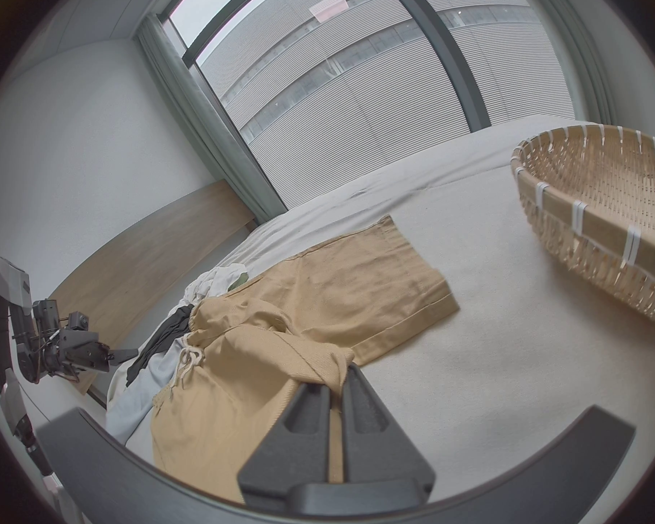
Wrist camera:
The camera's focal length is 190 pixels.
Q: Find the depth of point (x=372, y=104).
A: 83.7 cm.
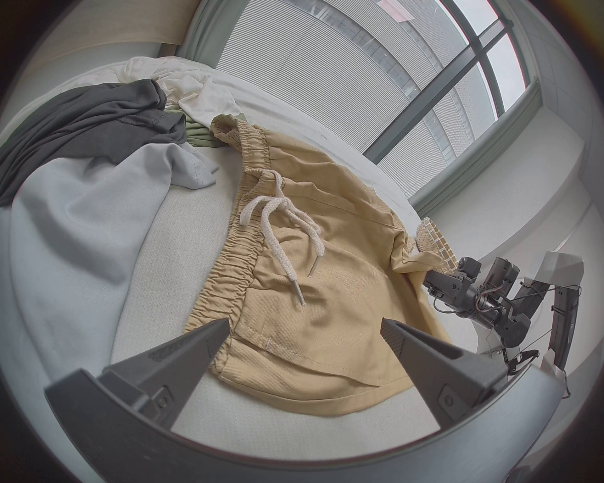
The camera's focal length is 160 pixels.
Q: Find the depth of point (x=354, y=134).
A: 112.0 cm.
